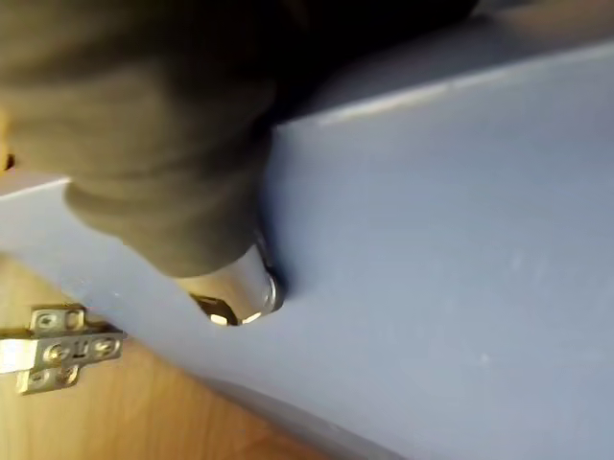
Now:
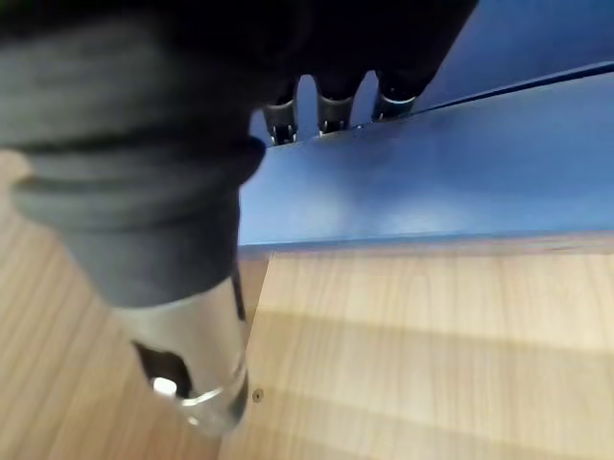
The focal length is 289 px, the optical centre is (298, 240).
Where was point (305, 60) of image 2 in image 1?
on the gripper
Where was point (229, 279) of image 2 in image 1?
on the gripper
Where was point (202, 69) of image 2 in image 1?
on the gripper
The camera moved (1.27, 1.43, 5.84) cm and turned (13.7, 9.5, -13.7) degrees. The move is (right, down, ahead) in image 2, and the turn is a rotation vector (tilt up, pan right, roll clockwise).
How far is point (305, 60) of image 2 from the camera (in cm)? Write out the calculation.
Match in image 1: it moves with the camera, so can't triangulate
Estimated depth ≈ 6.3 cm
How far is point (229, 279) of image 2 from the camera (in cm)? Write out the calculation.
Match in image 1: it moves with the camera, so can't triangulate
Estimated depth ≈ 6.8 cm
